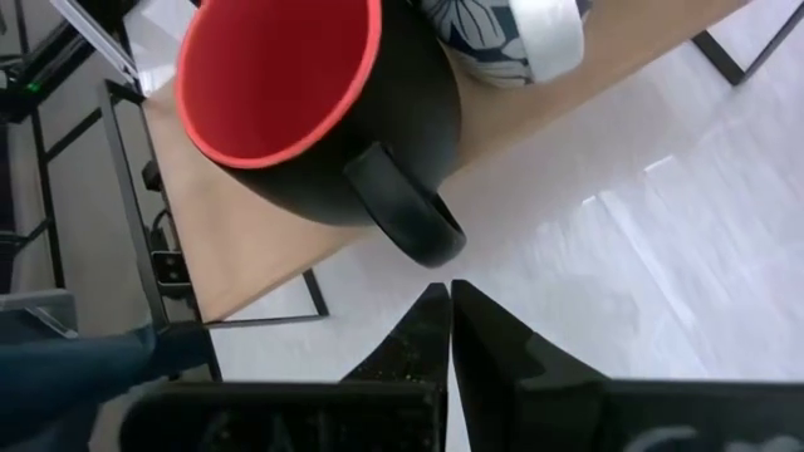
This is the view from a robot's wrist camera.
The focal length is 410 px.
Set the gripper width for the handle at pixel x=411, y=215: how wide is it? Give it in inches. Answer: 0.7
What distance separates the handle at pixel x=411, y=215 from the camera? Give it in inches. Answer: 5.0
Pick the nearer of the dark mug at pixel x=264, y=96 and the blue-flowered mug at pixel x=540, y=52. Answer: blue-flowered mug
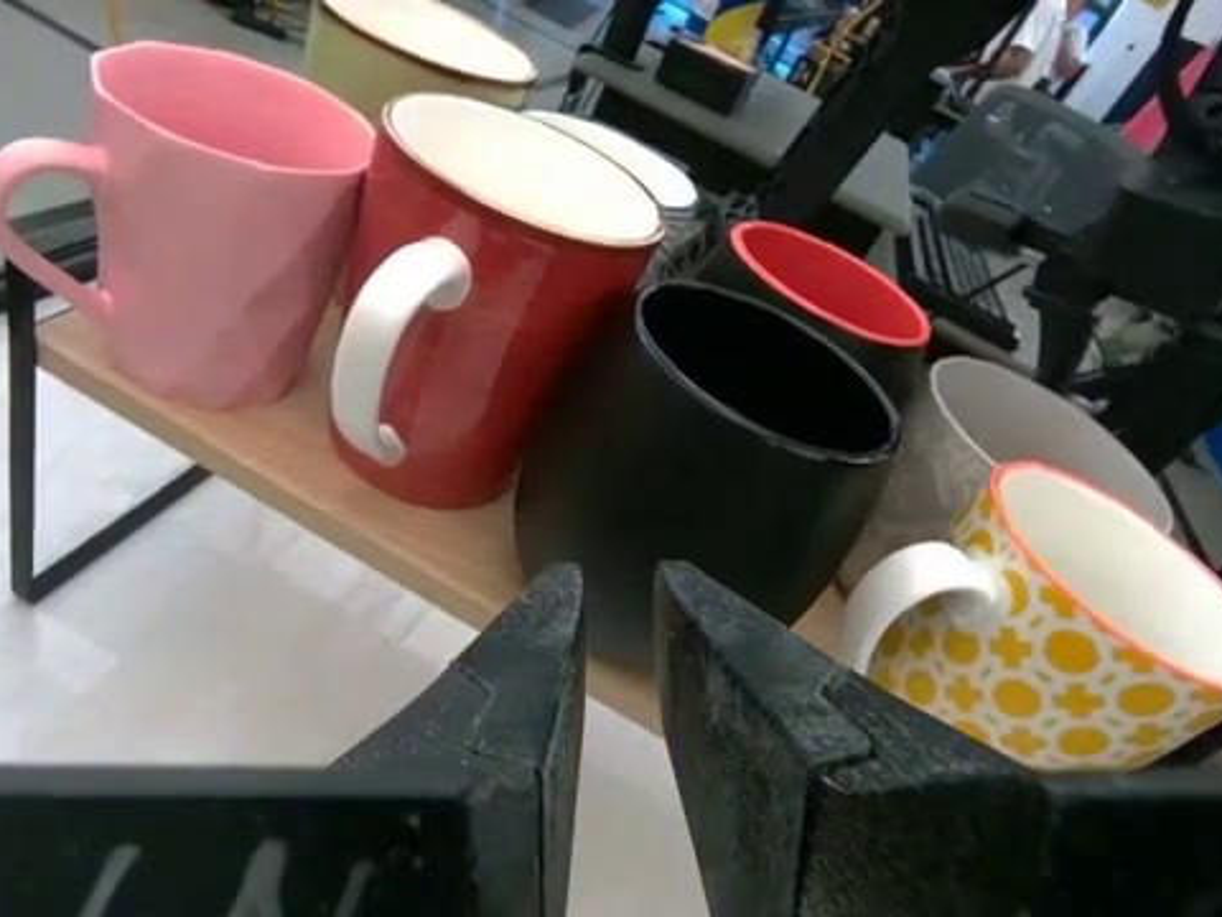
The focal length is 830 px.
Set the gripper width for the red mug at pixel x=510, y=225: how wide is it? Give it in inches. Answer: 3.0
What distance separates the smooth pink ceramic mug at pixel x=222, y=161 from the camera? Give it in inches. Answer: 9.3
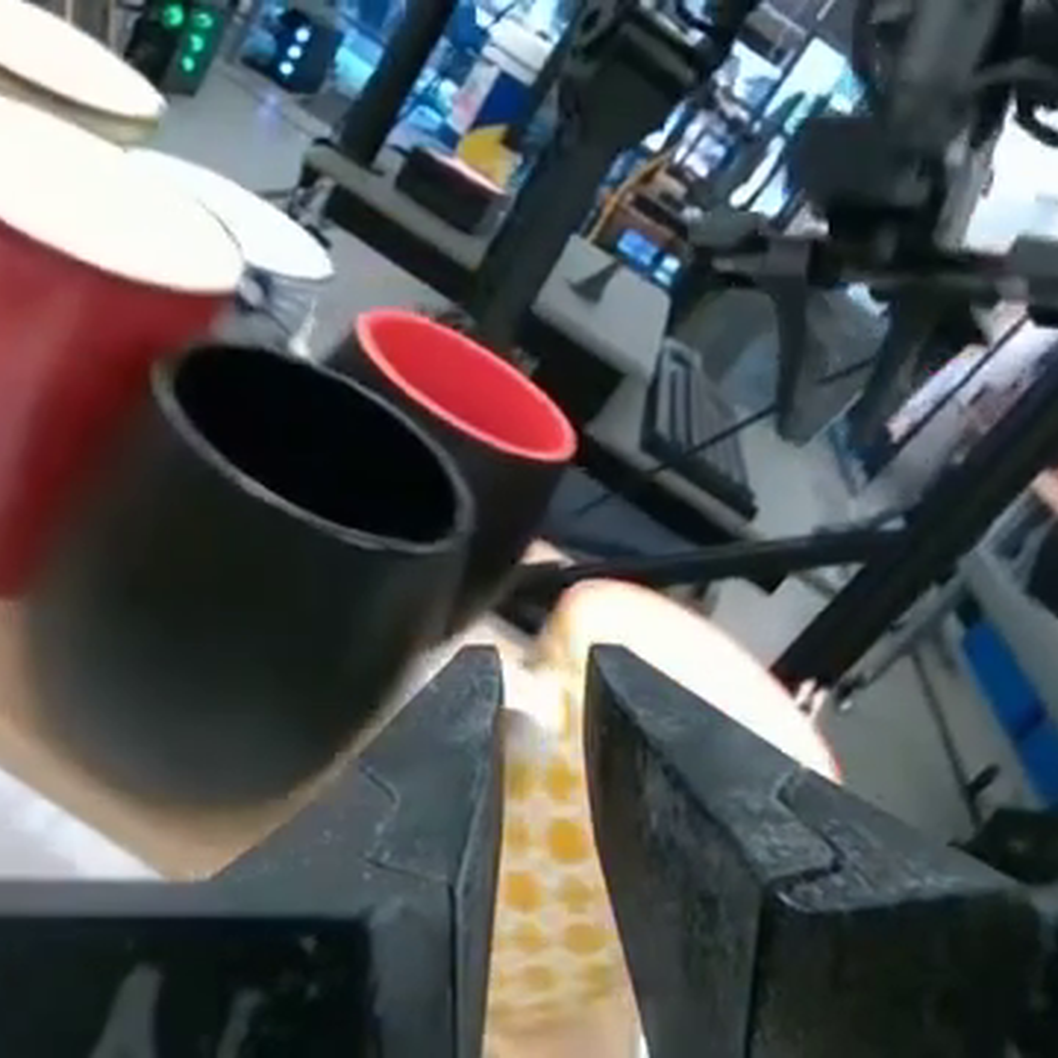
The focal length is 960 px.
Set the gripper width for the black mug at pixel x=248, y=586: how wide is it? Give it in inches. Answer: 3.5
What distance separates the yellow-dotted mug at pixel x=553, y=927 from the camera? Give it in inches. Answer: 9.0
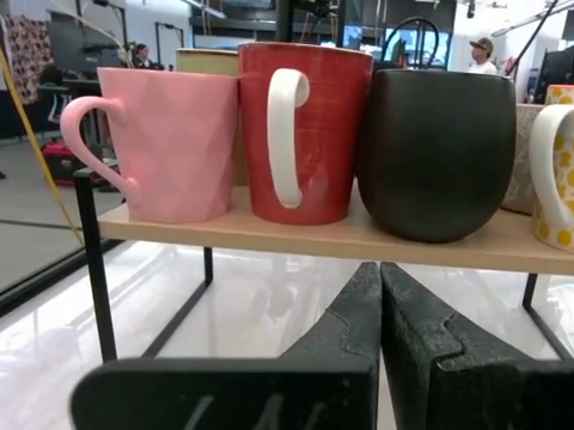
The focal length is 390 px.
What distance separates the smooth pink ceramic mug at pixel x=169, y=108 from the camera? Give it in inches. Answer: 9.6
